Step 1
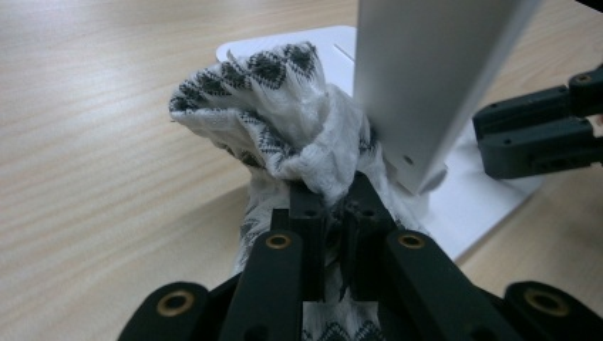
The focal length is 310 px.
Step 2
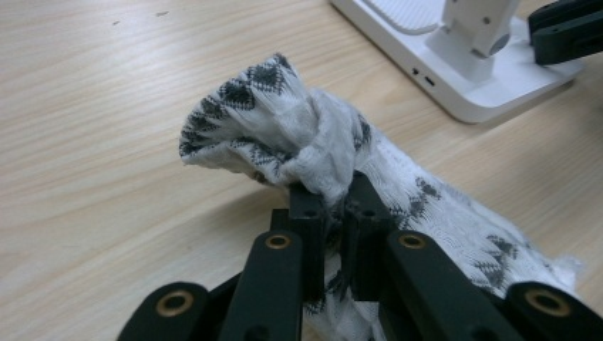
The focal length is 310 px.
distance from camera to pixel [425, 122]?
~19.1 cm.
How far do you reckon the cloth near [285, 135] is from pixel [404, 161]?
~5.5 cm.
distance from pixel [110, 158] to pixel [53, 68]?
~8.5 cm.
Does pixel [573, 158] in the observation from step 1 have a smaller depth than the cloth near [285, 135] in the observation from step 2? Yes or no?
No.
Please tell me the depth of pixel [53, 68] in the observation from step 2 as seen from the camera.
~18.8 cm.
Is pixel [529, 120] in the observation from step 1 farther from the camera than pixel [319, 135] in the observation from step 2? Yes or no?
Yes.
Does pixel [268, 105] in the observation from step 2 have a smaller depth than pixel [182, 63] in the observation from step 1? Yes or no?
Yes.
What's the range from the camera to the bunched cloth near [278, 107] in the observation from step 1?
~9.0 cm.
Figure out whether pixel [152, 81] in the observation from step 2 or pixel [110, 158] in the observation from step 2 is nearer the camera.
Pixel [110, 158] in the observation from step 2.
